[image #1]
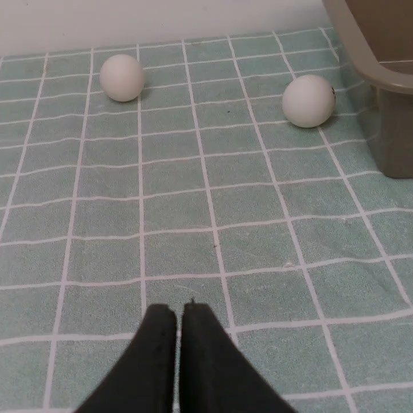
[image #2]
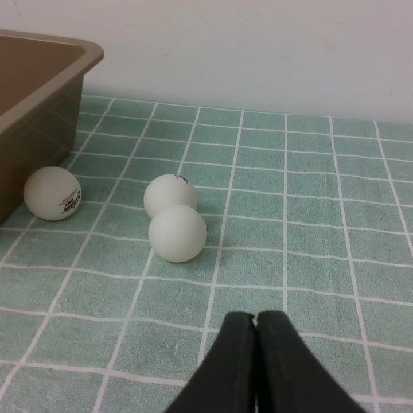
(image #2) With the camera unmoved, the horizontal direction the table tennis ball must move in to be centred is right.
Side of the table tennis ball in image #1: right.
